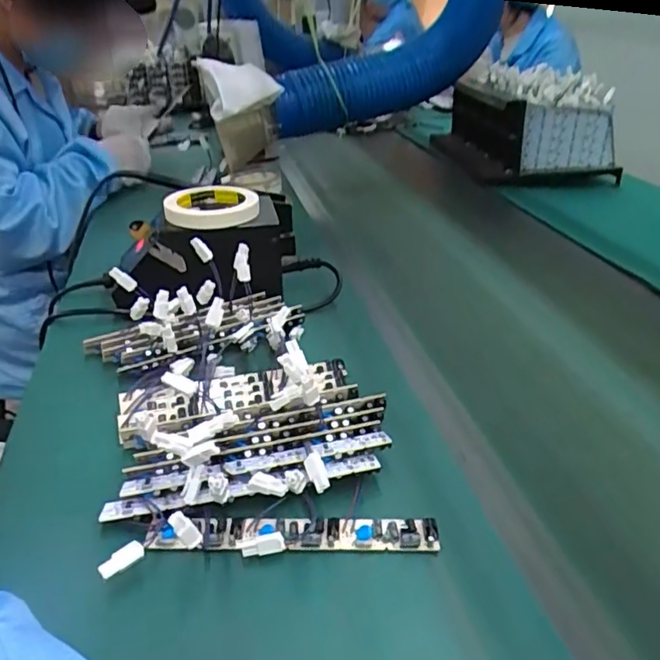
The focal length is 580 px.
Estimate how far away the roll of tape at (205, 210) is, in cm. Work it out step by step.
Edge pixels: (163, 208), (259, 208)
Actual span ≈ 10.8 cm
Span in the image = 259 - 163 = 96 px
Distance = focal length × actual span / span in the image = 580 × 10.8 / 96 = 65.2 cm
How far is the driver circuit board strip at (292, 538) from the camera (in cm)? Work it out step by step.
Edge pixels: (153, 537), (439, 537)
Actual span ≈ 18.9 cm
Span in the image = 439 - 153 = 286 px
Distance = focal length × actual span / span in the image = 580 × 18.9 / 286 = 38.3 cm
